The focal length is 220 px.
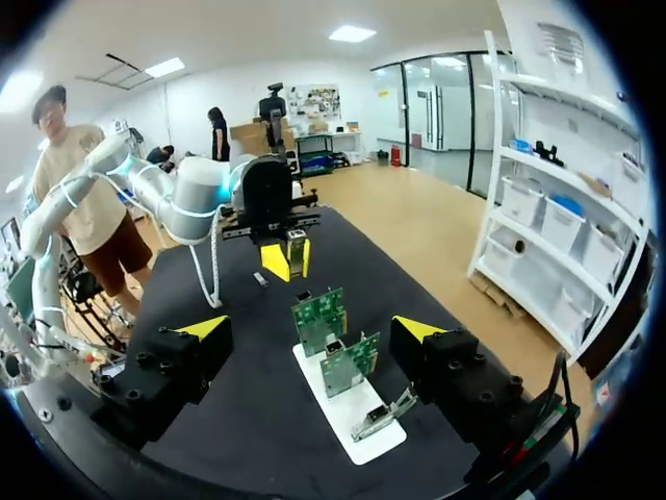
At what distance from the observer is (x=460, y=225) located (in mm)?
2005

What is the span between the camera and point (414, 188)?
117.78 inches

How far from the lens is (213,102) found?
285.1 centimetres

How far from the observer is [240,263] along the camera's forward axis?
570 millimetres

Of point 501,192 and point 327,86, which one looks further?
point 327,86

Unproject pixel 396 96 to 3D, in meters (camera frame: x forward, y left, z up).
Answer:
(3.495, -1.569, 2.946)

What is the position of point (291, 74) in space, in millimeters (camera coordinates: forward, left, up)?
(3156, 496, 3105)

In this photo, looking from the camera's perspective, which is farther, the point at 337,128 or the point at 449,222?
the point at 337,128

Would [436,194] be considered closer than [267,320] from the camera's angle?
No

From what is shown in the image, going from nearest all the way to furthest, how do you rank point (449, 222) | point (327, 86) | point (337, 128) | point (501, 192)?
point (449, 222) → point (501, 192) → point (327, 86) → point (337, 128)

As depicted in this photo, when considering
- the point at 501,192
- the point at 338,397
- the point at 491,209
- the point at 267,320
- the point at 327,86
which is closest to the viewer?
the point at 338,397

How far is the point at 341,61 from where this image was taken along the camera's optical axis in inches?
130.83

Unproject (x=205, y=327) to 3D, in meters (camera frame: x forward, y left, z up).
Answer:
(0.086, 0.052, -0.039)

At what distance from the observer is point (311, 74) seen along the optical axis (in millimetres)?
3291

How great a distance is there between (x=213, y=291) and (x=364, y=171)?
12.492ft

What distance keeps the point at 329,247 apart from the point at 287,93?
4004mm

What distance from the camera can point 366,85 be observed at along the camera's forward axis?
377.8 centimetres

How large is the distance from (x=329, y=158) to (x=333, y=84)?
1650mm

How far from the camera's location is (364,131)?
14.261 ft

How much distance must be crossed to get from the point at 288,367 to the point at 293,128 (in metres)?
4.24

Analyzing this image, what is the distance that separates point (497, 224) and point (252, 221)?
173.9cm

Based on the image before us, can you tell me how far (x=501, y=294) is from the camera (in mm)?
1118

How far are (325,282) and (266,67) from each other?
4.13m
